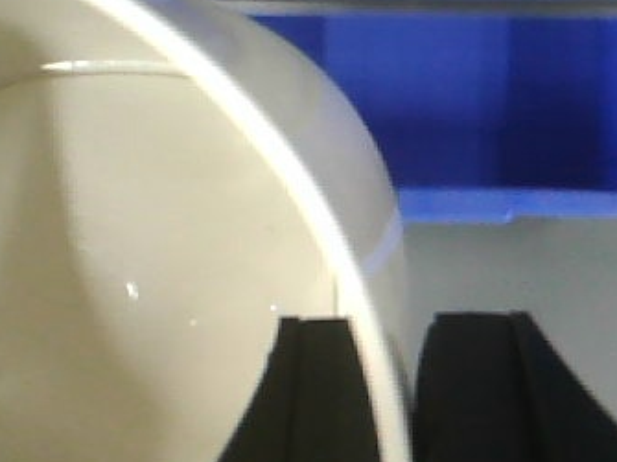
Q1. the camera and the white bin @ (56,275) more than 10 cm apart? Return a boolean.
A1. true

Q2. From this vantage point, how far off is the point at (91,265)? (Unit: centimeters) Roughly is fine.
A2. 19 cm

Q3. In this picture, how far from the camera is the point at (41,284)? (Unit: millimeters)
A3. 188 mm

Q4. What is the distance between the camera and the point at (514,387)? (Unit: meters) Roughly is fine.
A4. 0.10 m

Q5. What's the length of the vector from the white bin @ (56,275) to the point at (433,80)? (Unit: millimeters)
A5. 651 mm

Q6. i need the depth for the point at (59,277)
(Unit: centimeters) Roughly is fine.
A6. 19 cm

